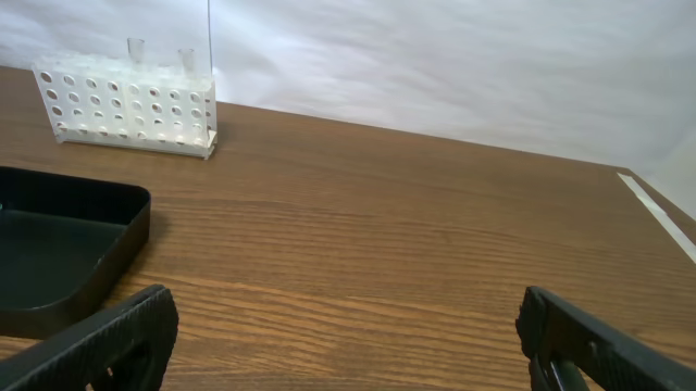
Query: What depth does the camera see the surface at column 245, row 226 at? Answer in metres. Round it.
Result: Its depth is about 0.36 metres.
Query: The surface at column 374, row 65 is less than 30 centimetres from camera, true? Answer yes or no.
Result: No
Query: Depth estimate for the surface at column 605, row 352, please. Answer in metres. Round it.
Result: It's about 0.07 metres away.
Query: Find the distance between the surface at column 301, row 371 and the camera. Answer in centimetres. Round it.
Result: Estimated at 25 centimetres.
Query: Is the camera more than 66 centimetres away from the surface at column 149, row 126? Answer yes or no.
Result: No
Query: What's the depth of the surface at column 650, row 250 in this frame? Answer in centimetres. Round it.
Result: Somewhere near 46 centimetres.
